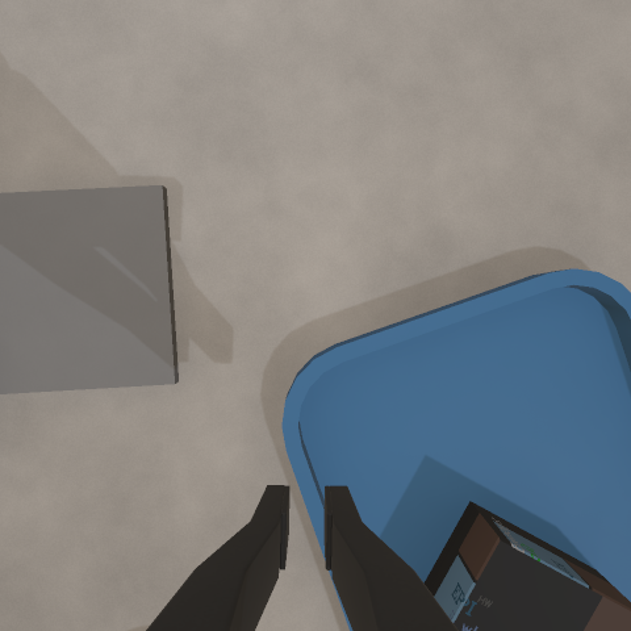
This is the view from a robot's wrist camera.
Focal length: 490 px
From the wrist camera view, is the box at 521,583 on the gripper's left side?
No.
Lining up with the tray at 521,439 — what's the left/right and up/down move for the gripper?
100 millimeters to the right, then 4 millimeters up.
Determine if the end effector, advanced 34 millimeters along its pointing direction, would still be short of the tile at 69,289.
Yes.
How far must I push the gripper forward so the fingertips line up with the box at 521,583?
Around 34 millimeters.
Q: lateral offset of the tile at 69,289 from the end effector's fingertips.
107 millimeters to the left.
